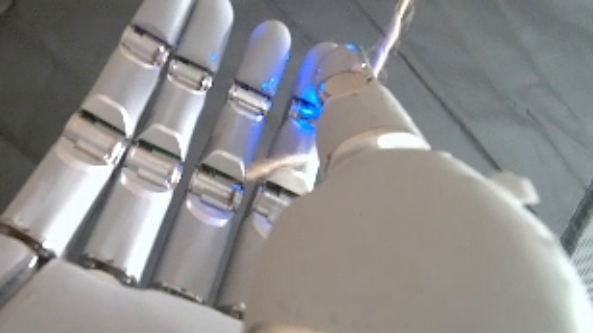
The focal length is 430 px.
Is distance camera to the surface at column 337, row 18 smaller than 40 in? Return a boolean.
True
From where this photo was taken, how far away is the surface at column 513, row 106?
About 71.6 cm.
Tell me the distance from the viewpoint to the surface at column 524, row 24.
I'd say 74.2 cm.
